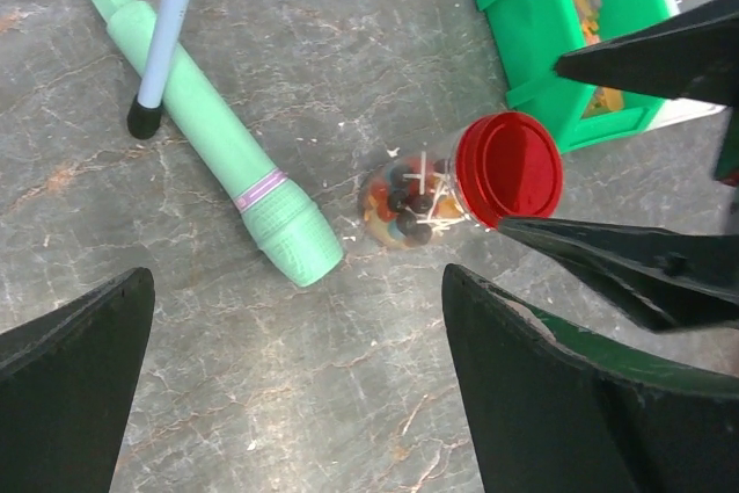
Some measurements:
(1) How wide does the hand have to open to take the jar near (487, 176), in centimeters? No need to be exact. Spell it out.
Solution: Five centimetres.
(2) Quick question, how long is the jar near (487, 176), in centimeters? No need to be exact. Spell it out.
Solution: Thirteen centimetres.
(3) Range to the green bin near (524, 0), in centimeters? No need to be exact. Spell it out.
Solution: Forty centimetres.
